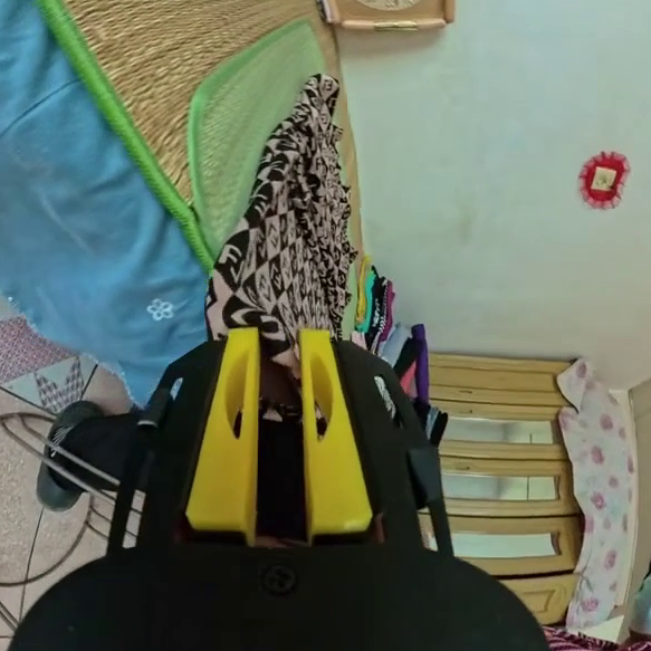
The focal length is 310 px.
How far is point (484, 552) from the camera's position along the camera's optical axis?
1.42m

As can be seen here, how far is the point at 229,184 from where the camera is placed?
0.852 feet

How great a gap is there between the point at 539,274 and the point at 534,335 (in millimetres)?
587

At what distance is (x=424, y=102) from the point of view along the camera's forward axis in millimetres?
943

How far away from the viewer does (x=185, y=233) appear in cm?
19.9

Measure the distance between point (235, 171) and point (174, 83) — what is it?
10.7cm

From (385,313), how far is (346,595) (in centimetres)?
147.1

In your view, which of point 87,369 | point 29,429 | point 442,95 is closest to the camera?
point 29,429

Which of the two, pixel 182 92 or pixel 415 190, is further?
pixel 415 190

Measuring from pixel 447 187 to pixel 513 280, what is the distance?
0.69m

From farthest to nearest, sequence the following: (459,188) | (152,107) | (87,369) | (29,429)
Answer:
(459,188), (87,369), (29,429), (152,107)

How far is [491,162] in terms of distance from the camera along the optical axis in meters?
1.08

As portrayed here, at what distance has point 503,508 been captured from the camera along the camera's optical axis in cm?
154.8

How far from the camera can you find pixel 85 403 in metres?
0.60

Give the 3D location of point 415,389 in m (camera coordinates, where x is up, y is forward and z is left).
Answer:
(-0.361, 1.769, -0.529)

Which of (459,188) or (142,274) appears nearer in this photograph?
(142,274)

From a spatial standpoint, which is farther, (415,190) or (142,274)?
(415,190)

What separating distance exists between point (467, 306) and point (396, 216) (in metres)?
0.76

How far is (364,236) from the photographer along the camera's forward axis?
4.989 ft

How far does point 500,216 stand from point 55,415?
1764mm

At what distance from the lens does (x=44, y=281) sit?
8.64 inches

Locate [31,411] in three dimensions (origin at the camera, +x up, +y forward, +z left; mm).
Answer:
(-191, 490, 660)

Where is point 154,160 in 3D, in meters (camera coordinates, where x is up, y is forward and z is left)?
(0.103, 0.157, 0.100)
